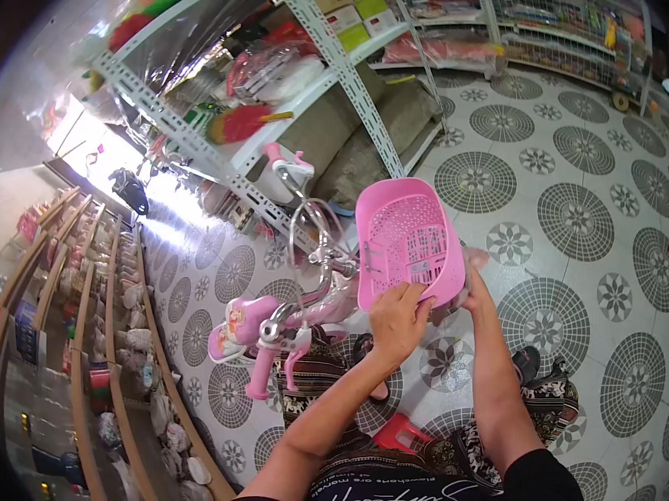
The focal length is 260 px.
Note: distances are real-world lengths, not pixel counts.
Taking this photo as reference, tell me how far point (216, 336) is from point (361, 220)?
0.633 m

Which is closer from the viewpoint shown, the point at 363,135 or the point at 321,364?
the point at 321,364

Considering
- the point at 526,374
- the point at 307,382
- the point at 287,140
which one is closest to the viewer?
the point at 307,382

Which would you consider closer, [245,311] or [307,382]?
[307,382]

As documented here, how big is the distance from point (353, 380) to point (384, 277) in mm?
238

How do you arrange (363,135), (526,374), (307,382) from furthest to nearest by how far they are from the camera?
(363,135) > (526,374) > (307,382)

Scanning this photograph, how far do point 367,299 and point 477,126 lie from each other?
1.277 metres

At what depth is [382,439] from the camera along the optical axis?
507mm

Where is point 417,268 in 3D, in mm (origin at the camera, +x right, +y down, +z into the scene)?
(180, 37, 540)

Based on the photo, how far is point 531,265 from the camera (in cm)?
72.0

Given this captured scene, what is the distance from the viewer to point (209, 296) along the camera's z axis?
154.3cm

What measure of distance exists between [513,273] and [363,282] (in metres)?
0.640

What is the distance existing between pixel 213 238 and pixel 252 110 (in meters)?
1.457

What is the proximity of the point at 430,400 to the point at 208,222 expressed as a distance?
7.424 ft

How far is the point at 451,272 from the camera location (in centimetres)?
46.9

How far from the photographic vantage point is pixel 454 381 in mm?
686

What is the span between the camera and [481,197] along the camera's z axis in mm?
949

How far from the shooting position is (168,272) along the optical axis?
2.107 metres

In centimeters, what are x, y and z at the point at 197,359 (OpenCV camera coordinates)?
(-87.0, 65.7, 133.1)

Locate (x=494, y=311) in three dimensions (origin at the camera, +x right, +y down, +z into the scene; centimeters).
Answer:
(30.4, 11.3, 40.9)

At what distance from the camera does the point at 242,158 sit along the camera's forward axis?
607 mm

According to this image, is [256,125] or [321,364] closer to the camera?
[321,364]

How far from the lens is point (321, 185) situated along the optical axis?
37.35 inches
